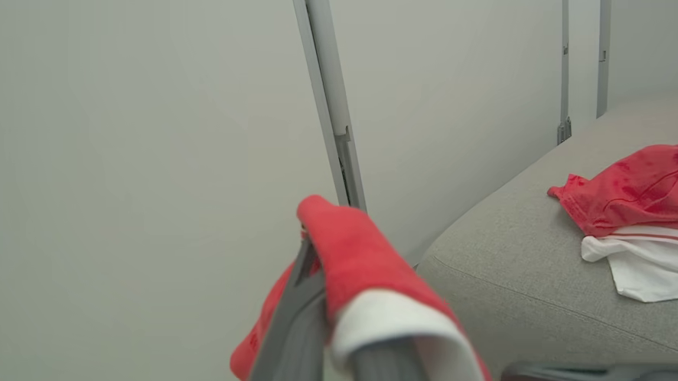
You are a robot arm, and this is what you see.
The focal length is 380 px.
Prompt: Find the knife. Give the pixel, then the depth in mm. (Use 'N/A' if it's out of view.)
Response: N/A

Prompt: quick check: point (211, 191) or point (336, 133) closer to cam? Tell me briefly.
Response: Point (211, 191) is closer to the camera.

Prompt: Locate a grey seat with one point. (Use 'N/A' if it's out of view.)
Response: (529, 258)

